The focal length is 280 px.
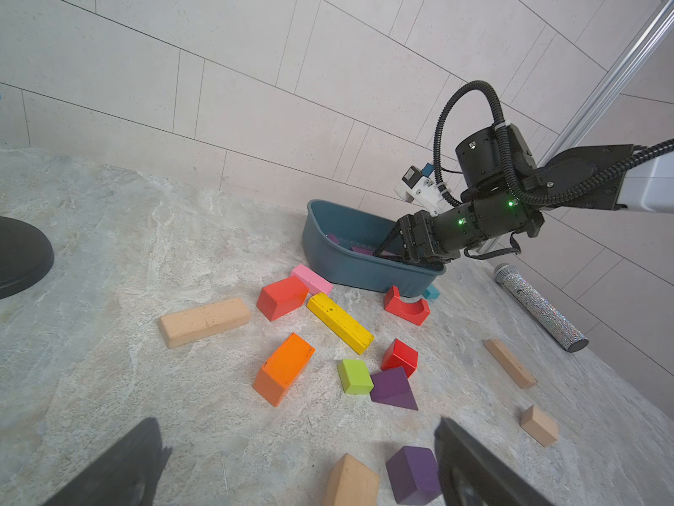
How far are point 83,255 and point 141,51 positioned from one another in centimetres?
34.5

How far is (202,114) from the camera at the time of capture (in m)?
0.515

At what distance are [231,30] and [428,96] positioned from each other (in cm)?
44.4

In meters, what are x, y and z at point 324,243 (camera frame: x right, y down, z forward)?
(-0.022, -0.012, 0.441)

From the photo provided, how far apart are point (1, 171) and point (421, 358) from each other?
2.100ft

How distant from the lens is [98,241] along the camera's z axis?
12.48 inches

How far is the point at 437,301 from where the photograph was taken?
596mm

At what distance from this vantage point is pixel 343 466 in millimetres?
220

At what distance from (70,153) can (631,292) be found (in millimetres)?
1262

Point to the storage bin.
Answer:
[343,267]

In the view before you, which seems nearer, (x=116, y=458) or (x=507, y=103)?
(x=116, y=458)

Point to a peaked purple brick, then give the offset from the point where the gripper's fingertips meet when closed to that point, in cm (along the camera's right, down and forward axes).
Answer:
[391,387], offset (7.1, 8.8, 23.0)

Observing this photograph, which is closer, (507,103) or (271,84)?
(271,84)

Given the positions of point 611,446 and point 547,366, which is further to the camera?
point 547,366

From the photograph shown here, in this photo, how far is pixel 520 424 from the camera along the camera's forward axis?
1.325ft

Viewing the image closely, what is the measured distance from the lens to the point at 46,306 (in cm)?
22.9

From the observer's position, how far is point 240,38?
48.2cm

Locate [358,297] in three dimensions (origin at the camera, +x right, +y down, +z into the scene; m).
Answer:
(0.032, 0.071, 0.472)

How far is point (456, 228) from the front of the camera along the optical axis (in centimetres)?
43.1

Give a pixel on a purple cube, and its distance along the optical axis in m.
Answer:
(414, 474), 0.238 m
